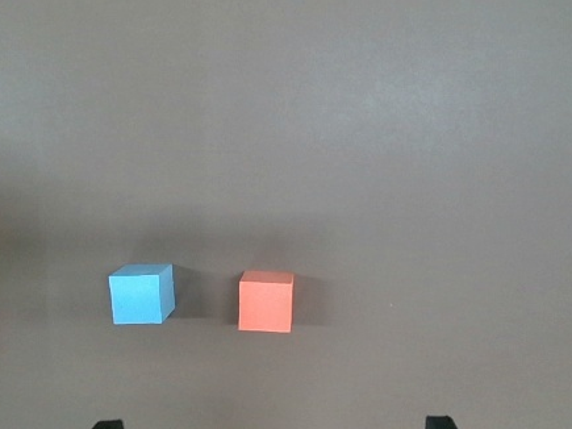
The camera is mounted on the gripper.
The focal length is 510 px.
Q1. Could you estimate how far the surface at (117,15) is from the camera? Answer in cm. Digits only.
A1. 62.0

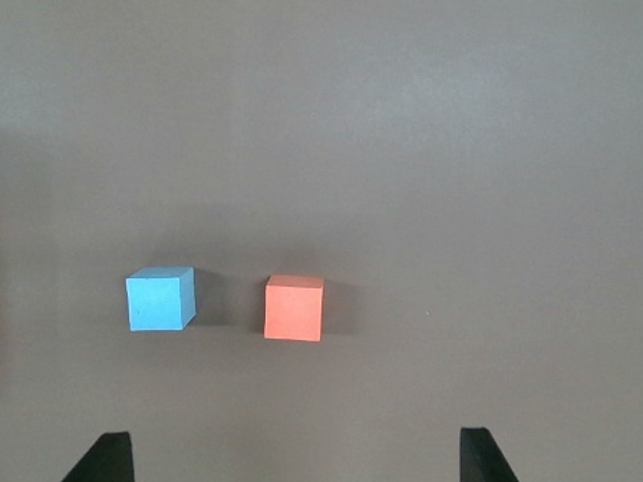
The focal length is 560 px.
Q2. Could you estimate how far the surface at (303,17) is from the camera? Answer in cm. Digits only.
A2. 61.7

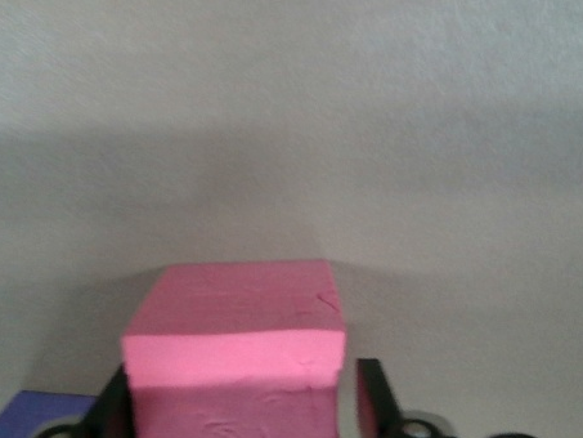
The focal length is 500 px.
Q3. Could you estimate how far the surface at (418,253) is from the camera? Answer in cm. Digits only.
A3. 18.7

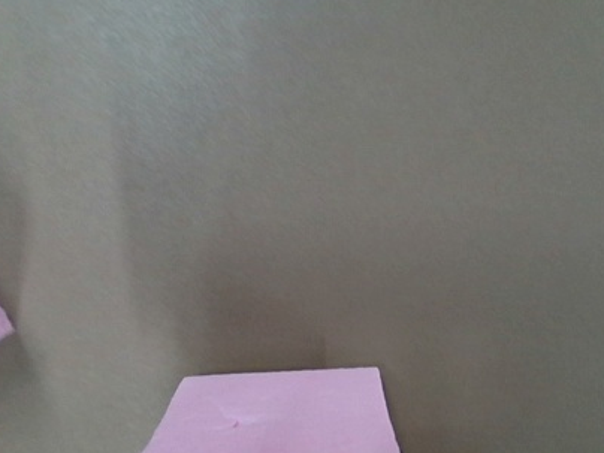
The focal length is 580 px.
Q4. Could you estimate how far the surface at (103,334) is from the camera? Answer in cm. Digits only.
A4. 18.5

